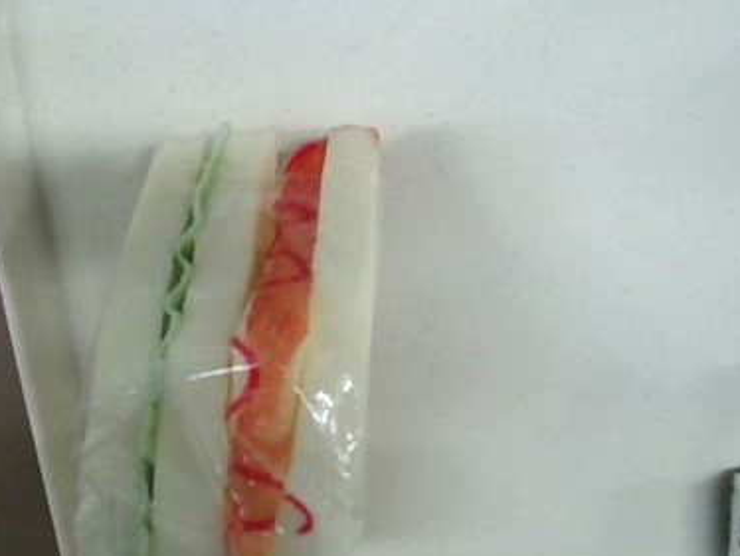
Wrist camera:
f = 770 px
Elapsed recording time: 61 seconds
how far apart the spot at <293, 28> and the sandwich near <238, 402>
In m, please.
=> About 0.101 meters
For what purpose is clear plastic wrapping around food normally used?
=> It is normally used to keep food fresh and protected.
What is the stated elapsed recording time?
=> 61 seconds
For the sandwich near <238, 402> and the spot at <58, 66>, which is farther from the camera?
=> The spot at <58, 66>
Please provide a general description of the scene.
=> A sandwich in clear plastic wrapping lies on a pale surface, with its layered side facing the camera. White bread encloses a thin, wavy green layer and a thicker orange-red filling. A small dark object is partly visible at the lower right edge.
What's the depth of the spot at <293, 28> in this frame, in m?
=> About 0.182 meters
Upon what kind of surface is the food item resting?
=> A pale, whitish surface.
